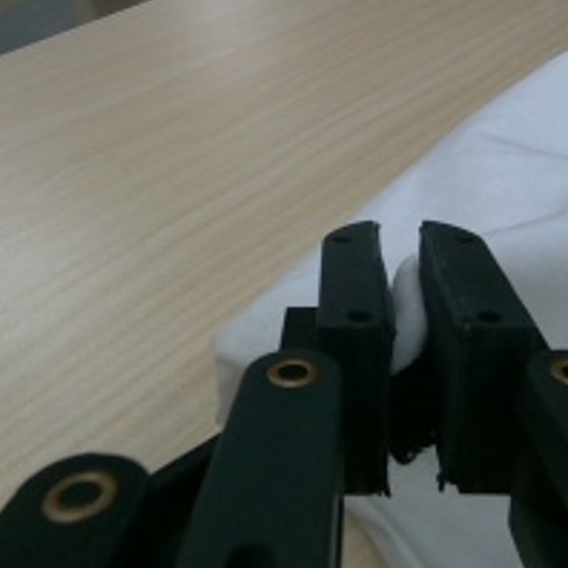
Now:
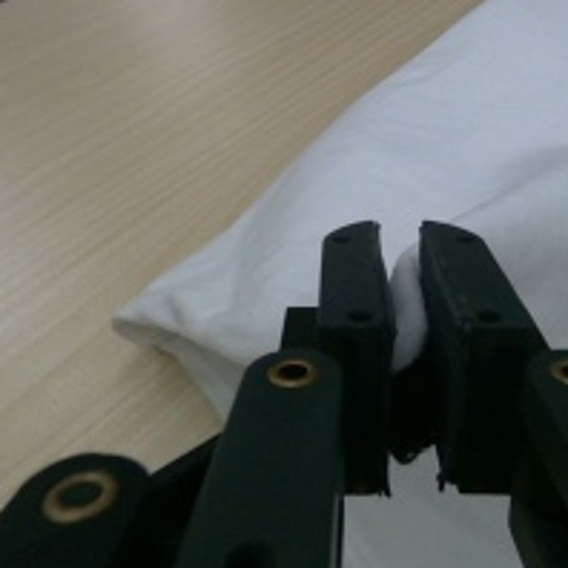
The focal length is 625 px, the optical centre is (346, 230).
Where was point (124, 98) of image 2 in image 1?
[250, 150]
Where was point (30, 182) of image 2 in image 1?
[152, 247]
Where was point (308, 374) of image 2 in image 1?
on the gripper
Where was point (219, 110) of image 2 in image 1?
[361, 177]
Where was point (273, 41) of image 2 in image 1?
[412, 94]
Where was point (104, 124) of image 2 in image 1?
[230, 181]
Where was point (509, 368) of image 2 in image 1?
on the gripper
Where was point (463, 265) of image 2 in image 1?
on the gripper
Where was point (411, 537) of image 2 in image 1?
out of view
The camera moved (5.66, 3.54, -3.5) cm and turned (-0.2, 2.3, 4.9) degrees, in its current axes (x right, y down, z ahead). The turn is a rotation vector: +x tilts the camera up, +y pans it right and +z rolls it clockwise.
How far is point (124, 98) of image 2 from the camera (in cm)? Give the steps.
Match in image 1: (250, 150)
Lens distortion: small
With the camera's turn undone = (250, 150) rotated by (0.2, -2.3, -4.9) degrees = (217, 157)
Shift in x = 217 - 124 = 93 px
Pixels from centre = 217 - 346 = -129 px
Depth = (focal length · move right - pixels from centre · move ahead) / shift = (625 · 5.66 - (-129) · (-3.5)) / 93 = (3537.5 - 451.5) / 93 = 3086 / 93 = 33.2 cm
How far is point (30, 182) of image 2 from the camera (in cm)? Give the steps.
Match in image 1: (152, 247)
Lens distortion: small
With the camera's turn undone = (152, 247) rotated by (0.2, -2.3, -4.9) degrees = (126, 263)
Shift in x = 126 - 30 = 96 px
Pixels from centre = 126 - 346 = -220 px
Depth = (focal length · move right - pixels from centre · move ahead) / shift = (625 · 5.66 - (-220) · (-3.5)) / 96 = (3537.5 - 770) / 96 = 2767.5 / 96 = 28.8 cm
